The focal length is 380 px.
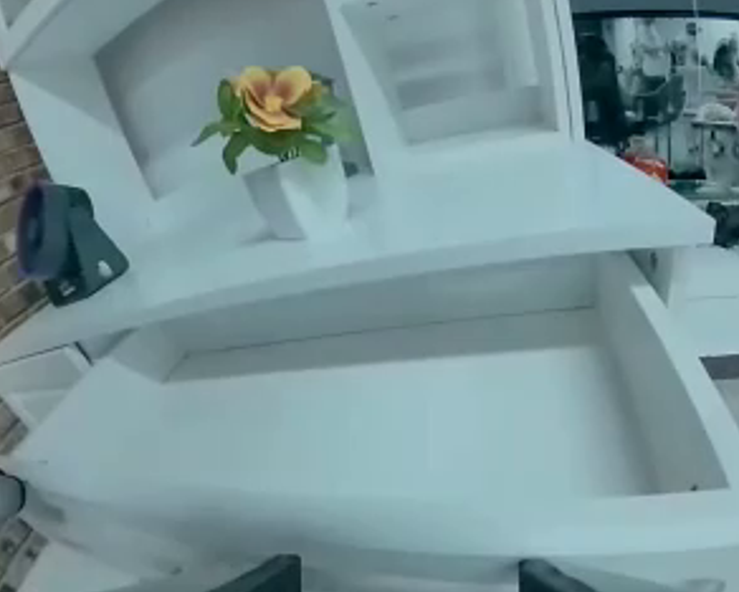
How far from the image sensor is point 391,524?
0.323ft

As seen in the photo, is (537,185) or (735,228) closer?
(537,185)

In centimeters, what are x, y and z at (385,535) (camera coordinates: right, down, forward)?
(0.4, 6.9, 9.7)

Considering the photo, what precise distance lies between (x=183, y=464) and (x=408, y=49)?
2.706 feet

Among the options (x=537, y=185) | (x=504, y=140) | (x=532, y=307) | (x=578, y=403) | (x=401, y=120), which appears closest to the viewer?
(x=578, y=403)

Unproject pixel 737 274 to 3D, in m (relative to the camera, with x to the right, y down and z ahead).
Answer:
(0.904, -0.100, 0.727)

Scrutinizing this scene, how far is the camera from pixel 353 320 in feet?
1.40

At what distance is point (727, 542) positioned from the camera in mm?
69

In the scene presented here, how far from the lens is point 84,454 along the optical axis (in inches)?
13.76

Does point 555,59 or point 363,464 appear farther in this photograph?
point 555,59

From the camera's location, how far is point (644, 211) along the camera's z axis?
205 mm

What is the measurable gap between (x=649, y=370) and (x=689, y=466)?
0.09 metres

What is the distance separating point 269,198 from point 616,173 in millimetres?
295

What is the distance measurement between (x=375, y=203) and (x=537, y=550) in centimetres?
35.1

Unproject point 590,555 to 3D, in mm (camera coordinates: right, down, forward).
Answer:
(62, 70, 80)

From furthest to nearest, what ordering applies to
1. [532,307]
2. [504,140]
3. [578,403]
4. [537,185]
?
[504,140], [532,307], [537,185], [578,403]

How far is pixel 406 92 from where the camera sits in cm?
78.6

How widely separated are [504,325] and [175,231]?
0.72m

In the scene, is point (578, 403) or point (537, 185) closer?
point (578, 403)

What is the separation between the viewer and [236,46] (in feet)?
2.68

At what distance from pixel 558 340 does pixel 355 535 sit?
277 millimetres

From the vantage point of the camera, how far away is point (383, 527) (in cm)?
9.9

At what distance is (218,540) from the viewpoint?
0.368 feet
